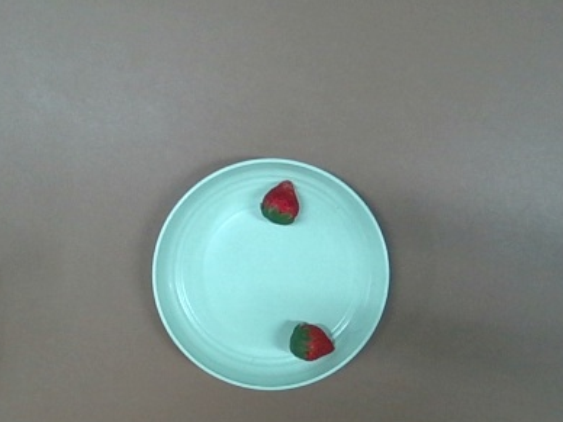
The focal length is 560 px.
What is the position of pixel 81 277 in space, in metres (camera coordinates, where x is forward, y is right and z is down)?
(0.489, -0.178, 0.059)

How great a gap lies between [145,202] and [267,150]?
0.12 metres

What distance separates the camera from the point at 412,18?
482 millimetres

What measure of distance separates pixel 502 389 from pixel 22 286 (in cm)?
44.6

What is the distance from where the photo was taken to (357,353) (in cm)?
50.5

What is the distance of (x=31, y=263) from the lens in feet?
1.59

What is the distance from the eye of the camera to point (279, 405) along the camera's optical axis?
1.661 ft

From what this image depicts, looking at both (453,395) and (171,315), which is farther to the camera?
(453,395)

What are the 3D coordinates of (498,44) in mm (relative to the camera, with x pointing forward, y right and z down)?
(487, 178, -137)

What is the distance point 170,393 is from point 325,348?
150 millimetres

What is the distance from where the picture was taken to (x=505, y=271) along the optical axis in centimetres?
50.4

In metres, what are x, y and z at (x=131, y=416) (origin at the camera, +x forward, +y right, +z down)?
(0.502, -0.140, 0.192)

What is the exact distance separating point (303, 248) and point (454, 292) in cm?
14.0

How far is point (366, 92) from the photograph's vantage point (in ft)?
1.59

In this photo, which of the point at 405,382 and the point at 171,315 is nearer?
the point at 171,315

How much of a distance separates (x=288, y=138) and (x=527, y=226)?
0.729ft

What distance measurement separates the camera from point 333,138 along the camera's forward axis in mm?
488

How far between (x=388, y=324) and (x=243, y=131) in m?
0.21

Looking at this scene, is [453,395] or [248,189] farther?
[453,395]

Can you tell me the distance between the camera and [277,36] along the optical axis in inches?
18.85

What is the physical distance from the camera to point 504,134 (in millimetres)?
493
